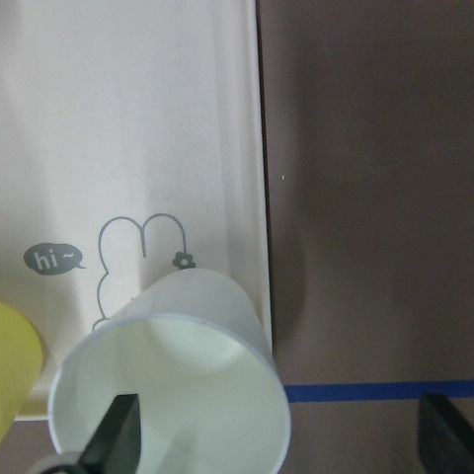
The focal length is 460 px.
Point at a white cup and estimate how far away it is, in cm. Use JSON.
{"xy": [188, 348], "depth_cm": 22.8}
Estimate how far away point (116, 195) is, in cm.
21.3
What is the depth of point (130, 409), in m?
0.133
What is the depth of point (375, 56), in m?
0.200
